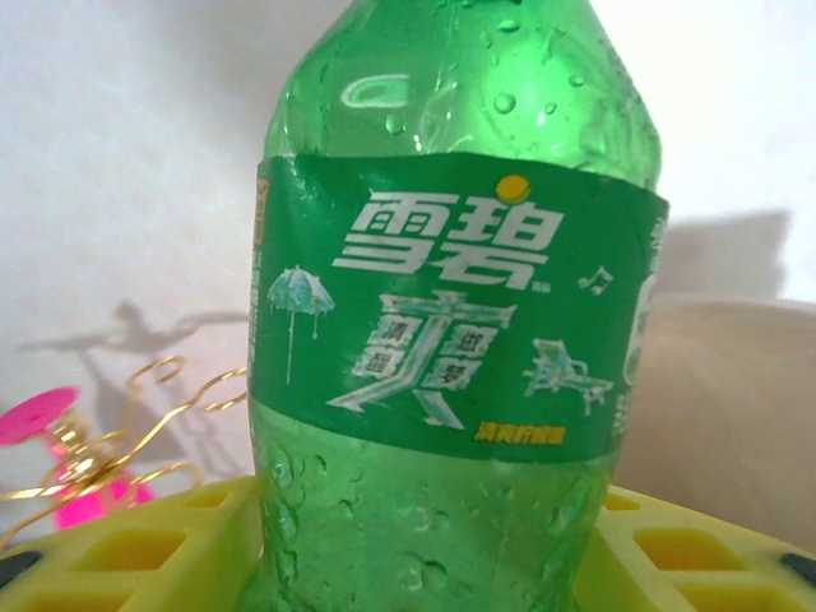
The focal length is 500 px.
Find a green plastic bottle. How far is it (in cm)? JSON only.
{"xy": [460, 223], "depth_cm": 5.9}
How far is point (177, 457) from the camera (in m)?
0.613
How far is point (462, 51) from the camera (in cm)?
6.3
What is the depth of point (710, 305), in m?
0.329
